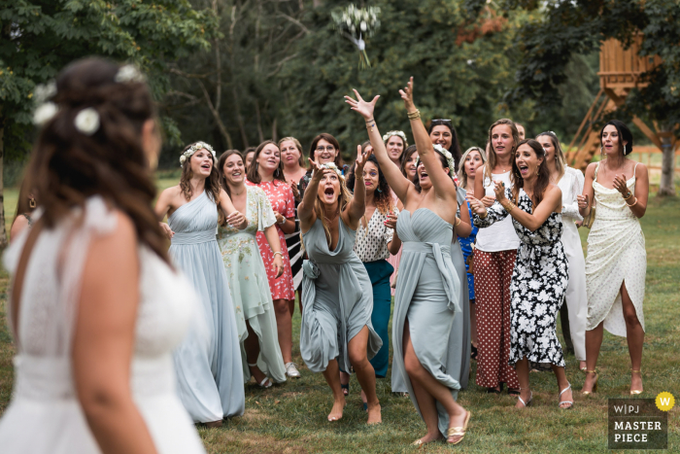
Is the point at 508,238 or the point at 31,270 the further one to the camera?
the point at 508,238

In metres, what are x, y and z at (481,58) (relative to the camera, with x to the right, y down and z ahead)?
(5.79, -6.88, 29.08)

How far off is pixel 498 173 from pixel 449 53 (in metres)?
23.5

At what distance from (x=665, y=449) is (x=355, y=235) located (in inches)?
113

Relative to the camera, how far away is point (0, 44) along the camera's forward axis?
15875 mm

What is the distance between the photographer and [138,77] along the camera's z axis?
71.4 inches

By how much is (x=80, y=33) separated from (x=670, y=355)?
43.4 ft

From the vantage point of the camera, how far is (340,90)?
3053cm

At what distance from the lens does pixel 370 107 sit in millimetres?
5543

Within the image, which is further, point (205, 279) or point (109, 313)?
point (205, 279)

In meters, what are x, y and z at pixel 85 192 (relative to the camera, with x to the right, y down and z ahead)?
(-0.60, -0.08, 1.68)

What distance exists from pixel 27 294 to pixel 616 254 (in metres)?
5.99

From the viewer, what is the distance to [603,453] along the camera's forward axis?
4949 mm

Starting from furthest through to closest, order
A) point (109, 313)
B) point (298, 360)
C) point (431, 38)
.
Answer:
point (431, 38) > point (298, 360) > point (109, 313)

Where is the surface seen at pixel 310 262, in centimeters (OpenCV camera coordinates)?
(-26, 31, 621)

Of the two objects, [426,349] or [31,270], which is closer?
[31,270]

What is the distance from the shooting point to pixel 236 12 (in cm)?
4256

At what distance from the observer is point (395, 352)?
18.4 feet

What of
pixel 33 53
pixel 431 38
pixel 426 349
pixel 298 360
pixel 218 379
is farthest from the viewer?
pixel 431 38

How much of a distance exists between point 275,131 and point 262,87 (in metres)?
2.82

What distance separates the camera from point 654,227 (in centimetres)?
2062

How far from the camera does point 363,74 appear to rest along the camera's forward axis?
29.5 m

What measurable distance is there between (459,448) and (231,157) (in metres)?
3.61
